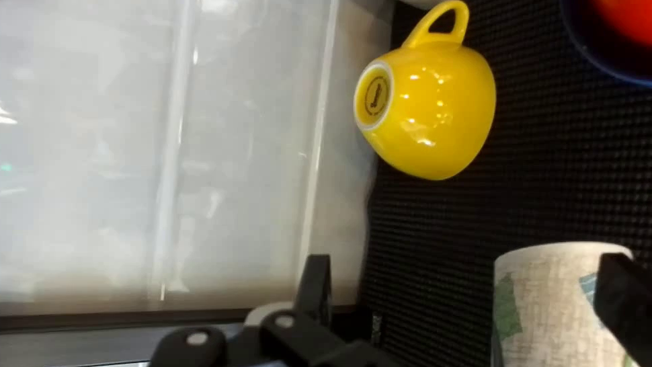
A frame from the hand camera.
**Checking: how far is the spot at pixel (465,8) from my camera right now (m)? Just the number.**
0.31

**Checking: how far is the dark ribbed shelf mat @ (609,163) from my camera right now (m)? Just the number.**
0.23

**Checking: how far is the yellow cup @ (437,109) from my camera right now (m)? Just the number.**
0.29

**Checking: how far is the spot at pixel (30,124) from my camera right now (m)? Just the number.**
0.29

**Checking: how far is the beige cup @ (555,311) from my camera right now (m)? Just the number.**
0.18

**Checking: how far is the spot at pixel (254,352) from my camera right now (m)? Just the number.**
0.11

